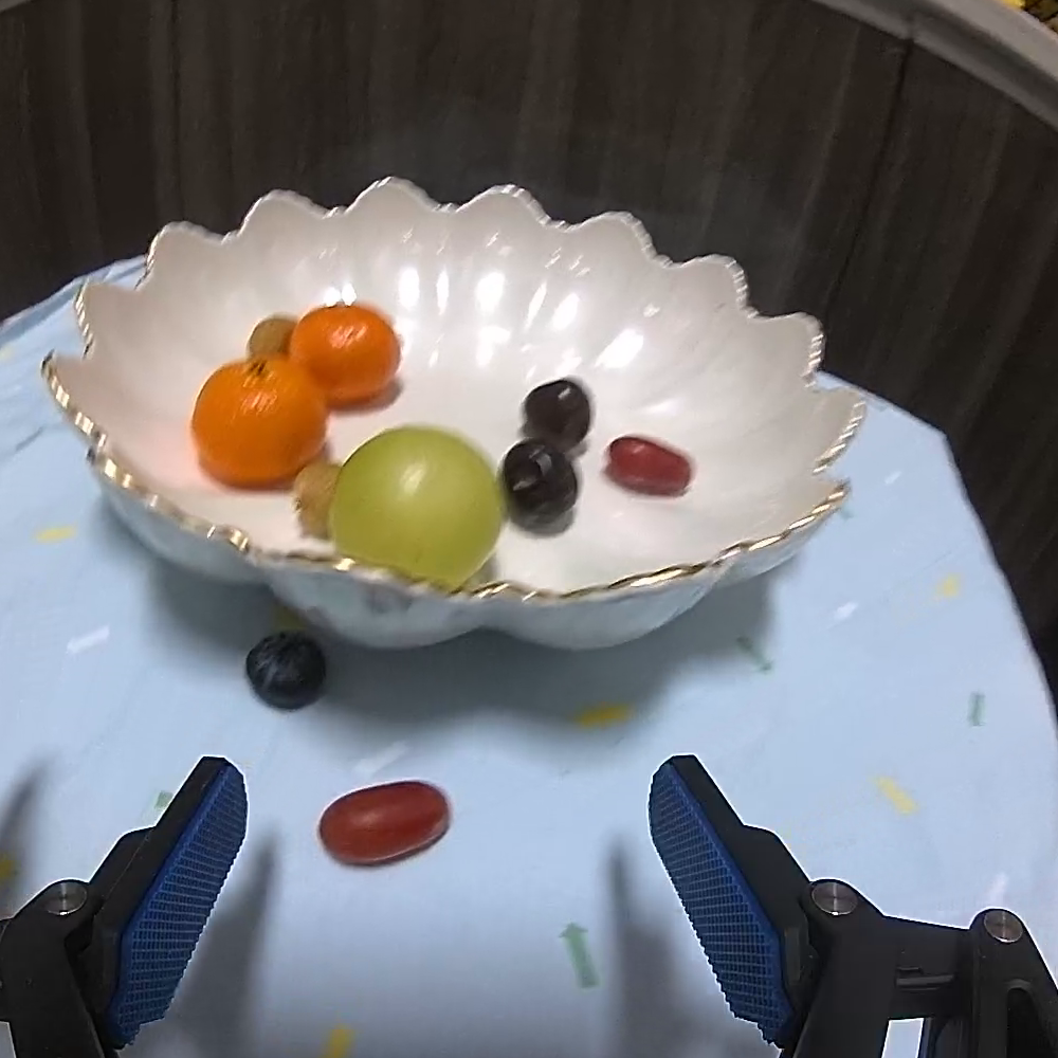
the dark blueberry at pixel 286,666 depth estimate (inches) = 6.6
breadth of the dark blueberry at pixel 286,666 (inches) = 0.8
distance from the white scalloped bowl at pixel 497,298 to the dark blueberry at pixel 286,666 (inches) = 8.9
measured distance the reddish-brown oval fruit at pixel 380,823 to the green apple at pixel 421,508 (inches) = 3.0
